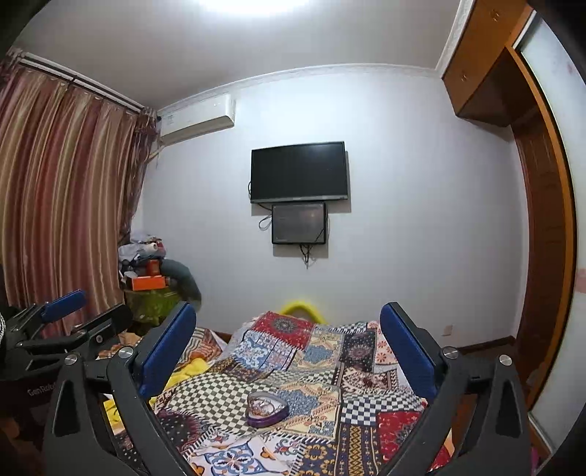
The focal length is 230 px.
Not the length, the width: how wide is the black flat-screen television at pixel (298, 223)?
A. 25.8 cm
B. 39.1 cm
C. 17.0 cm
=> B
